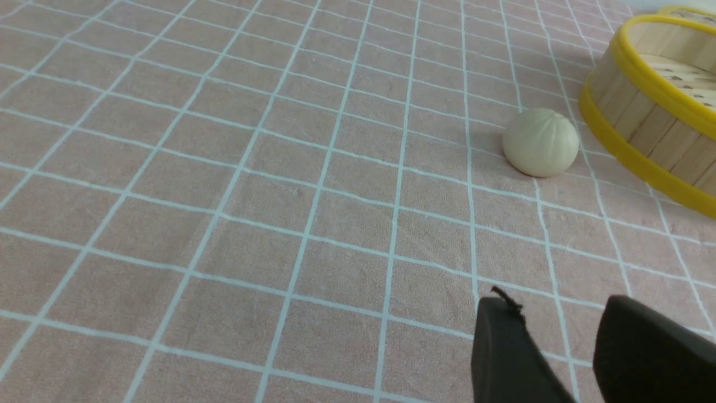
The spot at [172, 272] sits 244 millimeters from the camera.
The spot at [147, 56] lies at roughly 364 millimeters from the camera.
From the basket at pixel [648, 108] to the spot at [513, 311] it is 336 millimeters.
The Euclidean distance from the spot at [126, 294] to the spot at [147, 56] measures 205 millimeters.
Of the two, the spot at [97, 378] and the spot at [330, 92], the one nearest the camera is the spot at [97, 378].
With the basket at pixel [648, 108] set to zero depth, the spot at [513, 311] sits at -268 millimeters.
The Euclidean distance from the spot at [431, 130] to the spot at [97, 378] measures 270 millimeters.
